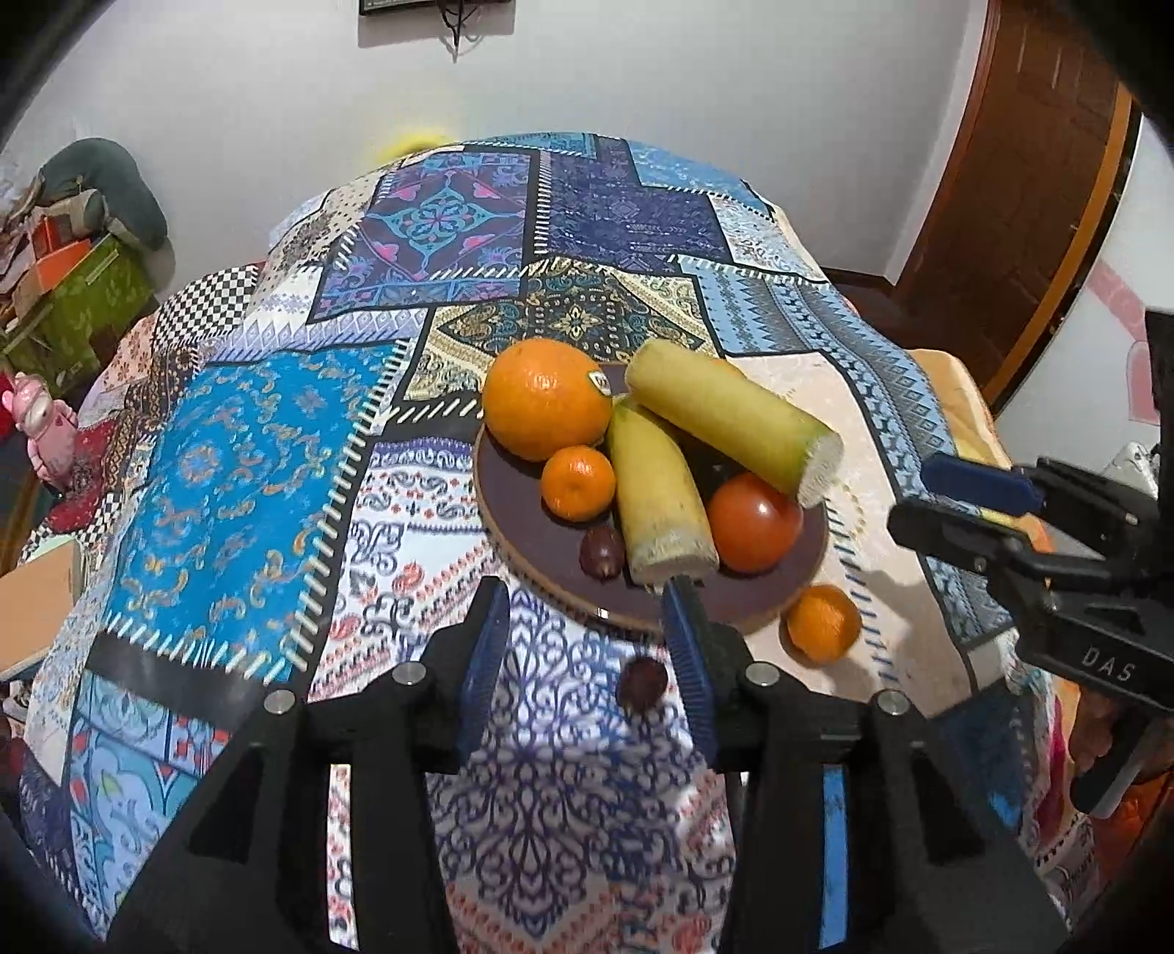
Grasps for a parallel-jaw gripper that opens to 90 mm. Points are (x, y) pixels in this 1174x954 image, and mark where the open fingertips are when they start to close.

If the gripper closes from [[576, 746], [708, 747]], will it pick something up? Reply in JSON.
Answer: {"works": false, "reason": "misses"}

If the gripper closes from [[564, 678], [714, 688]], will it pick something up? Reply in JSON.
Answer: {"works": true}

